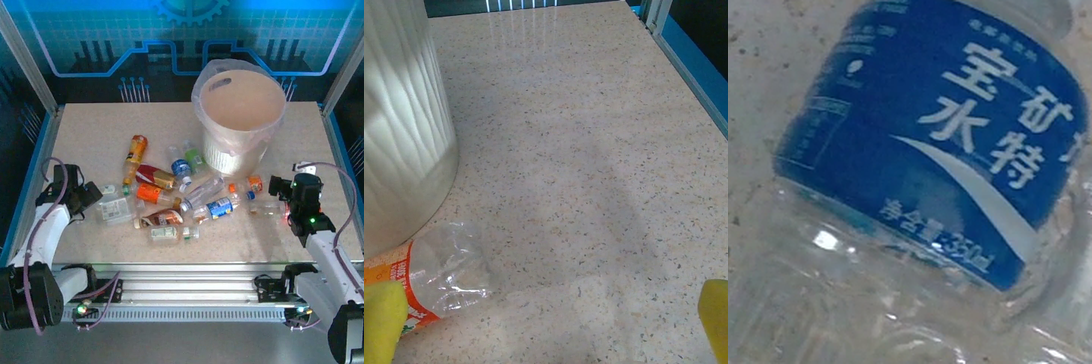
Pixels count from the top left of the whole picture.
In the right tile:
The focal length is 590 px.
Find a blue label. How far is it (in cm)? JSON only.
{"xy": [910, 177], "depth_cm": 11.1}
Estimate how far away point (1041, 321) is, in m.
0.129
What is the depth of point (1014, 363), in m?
0.178
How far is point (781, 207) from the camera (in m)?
0.169
